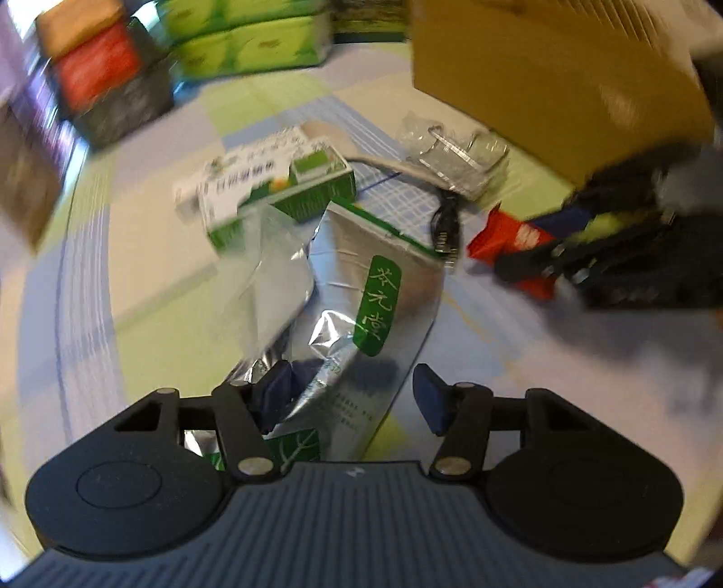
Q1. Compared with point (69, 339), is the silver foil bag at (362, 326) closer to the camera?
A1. Yes.

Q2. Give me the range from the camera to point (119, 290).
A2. Approximately 23.0 centimeters.

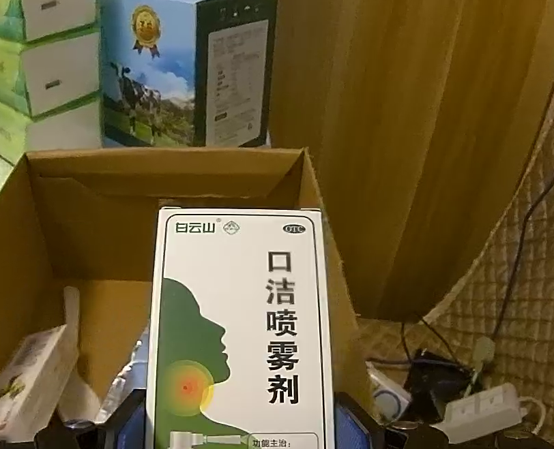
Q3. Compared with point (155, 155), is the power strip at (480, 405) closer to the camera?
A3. No.

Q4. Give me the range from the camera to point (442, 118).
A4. Approximately 74.8 centimeters.

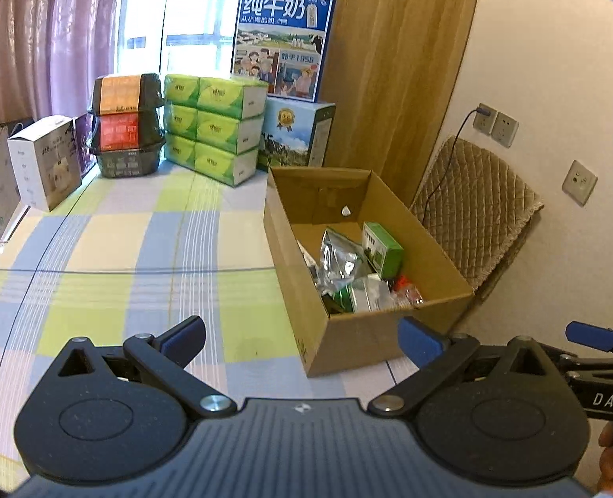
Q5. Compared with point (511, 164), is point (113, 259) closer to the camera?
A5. Yes.

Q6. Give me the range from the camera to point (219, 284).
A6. Approximately 45.5 centimeters.

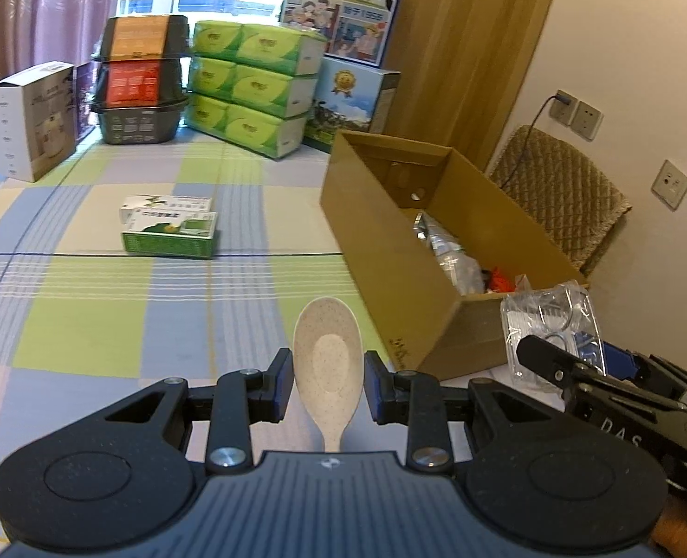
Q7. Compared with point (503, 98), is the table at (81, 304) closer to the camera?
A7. Yes.

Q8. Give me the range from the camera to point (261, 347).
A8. Approximately 32.7 centimeters.

